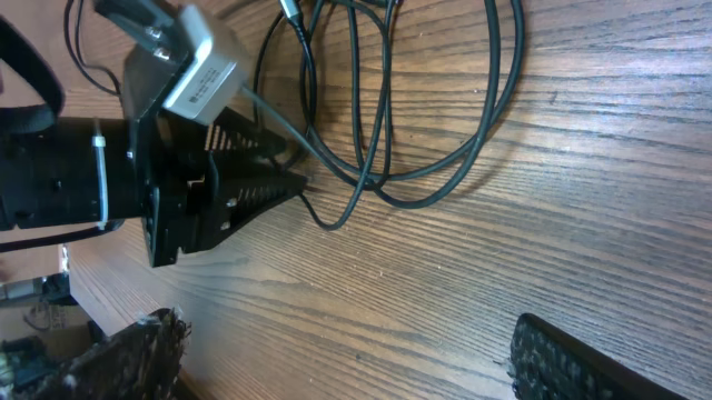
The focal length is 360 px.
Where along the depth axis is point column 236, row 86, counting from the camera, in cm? Close to 17.2 centimeters.
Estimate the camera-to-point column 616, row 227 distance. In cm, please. About 15.4 centimeters from the camera.
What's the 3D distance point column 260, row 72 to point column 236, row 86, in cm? I get 13.2 centimeters.
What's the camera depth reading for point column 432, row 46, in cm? Looks like 19.8 centimeters.
